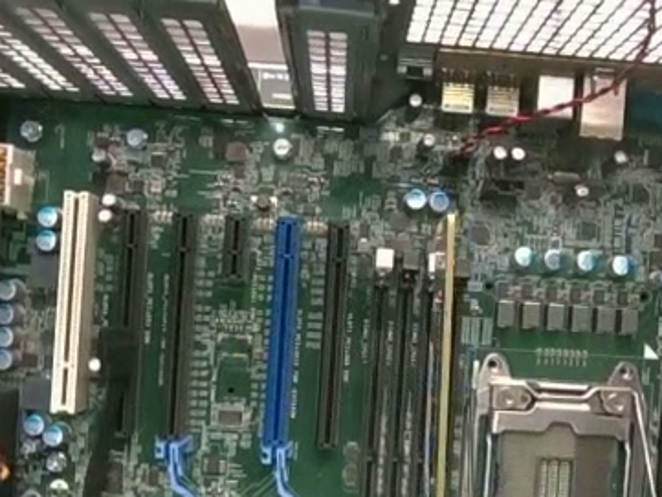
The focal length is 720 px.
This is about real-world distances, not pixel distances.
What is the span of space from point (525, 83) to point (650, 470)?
0.536 feet

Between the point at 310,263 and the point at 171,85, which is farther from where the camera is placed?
the point at 310,263

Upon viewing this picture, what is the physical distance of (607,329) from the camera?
0.947 feet

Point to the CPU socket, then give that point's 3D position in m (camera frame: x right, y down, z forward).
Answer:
[556, 457], at (0.094, 0.087, 0.288)

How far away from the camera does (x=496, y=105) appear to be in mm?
288

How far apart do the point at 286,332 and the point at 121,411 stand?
0.237 ft

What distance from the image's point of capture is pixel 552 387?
289 mm

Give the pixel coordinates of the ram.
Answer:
(446,413)

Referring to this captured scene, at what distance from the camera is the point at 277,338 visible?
288 mm

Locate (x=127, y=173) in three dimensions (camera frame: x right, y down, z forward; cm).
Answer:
(-8.2, -3.0, 30.3)

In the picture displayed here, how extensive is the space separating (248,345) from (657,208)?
182mm

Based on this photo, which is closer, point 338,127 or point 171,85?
point 171,85

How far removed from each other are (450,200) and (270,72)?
0.093m

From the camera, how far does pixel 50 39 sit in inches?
9.23

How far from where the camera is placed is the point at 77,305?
285 mm

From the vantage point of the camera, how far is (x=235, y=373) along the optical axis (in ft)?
0.971

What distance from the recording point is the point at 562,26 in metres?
0.239

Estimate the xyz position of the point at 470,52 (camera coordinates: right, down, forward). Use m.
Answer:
(0.051, -0.071, 0.267)
